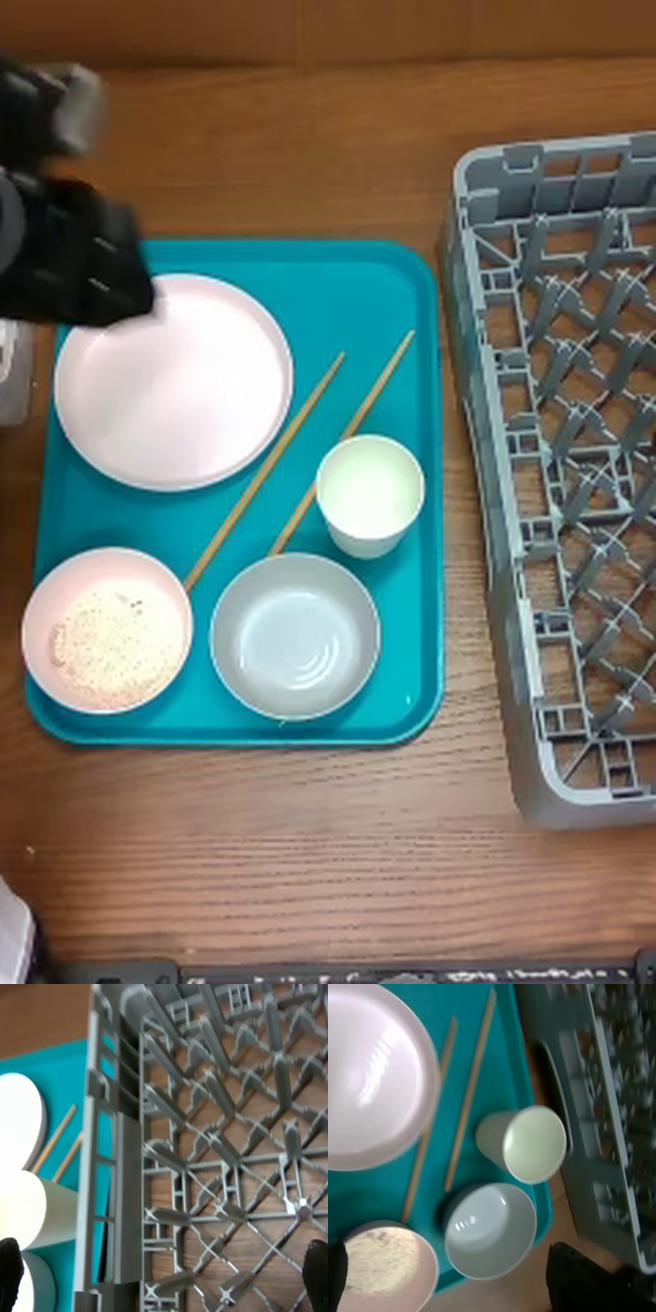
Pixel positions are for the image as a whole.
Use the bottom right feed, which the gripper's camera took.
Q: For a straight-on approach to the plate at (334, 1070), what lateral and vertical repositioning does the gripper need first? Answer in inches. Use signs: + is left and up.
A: 4.6, 0.5
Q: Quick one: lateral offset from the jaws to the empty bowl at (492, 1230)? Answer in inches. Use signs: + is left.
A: -2.3
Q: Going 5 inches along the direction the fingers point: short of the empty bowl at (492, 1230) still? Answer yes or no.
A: yes
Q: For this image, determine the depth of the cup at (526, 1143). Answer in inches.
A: 12.0
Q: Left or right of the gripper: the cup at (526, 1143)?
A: right
